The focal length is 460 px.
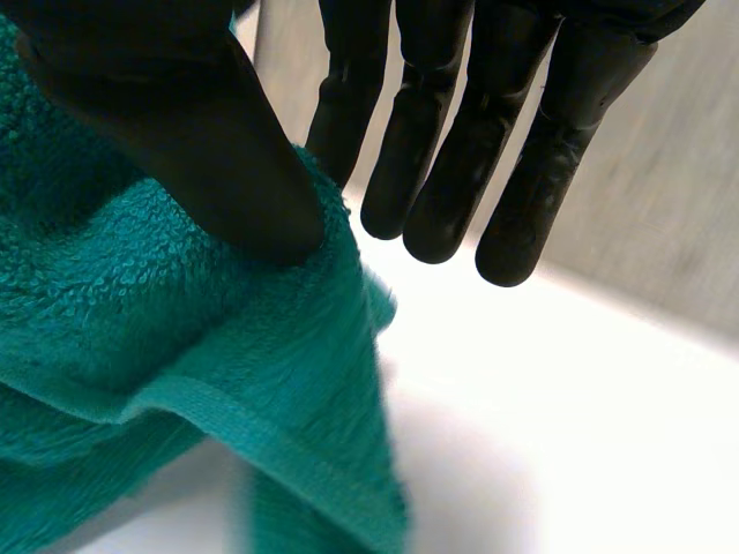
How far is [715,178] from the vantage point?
48.8 centimetres

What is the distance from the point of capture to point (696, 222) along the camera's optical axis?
0.505m

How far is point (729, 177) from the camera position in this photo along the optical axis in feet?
1.576

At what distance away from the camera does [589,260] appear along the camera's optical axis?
1.901 feet

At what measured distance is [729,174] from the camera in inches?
18.90

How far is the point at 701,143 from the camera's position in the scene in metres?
0.490

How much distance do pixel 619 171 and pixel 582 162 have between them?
0.044 metres

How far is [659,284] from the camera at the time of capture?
1.761ft

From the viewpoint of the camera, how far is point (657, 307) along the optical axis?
542 mm

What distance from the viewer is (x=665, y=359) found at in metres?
0.428

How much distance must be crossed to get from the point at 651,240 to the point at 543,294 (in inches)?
6.10

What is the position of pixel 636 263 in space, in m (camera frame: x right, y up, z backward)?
(0.329, 0.012, -0.547)

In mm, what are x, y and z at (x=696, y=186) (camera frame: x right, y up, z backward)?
(367, 96, -499)

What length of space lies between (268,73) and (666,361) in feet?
2.604

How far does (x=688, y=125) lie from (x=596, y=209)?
0.128 meters

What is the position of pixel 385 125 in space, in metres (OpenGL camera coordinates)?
(0.032, 0.238, -0.731)

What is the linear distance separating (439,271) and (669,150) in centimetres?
29.7

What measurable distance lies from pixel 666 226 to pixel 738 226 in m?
0.065
